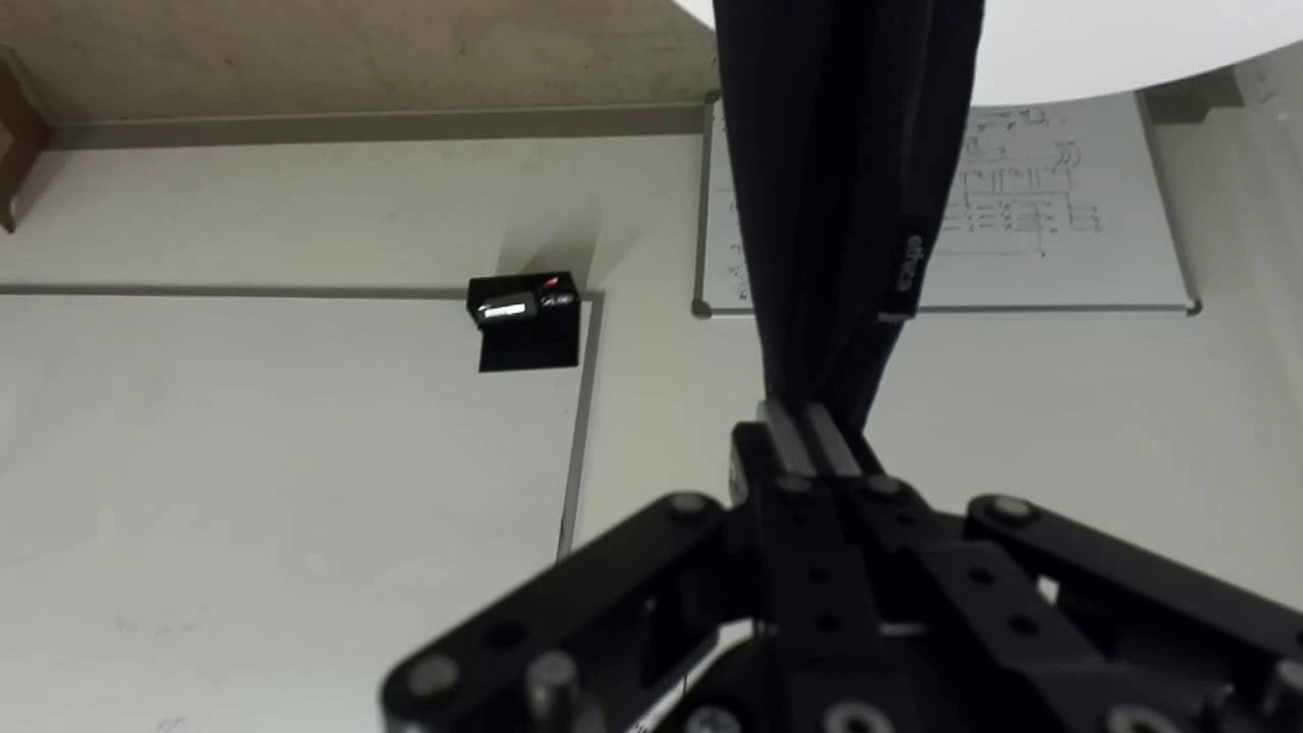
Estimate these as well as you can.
how wide the wall-mounted black holder at x=529, y=322 is, in meters? Reply in plain English. Answer: roughly 0.20 meters
Let me know the depth of the whiteboard at x=255, y=509. In meters, please. Reply in plain English. Answer: About 1.40 meters.
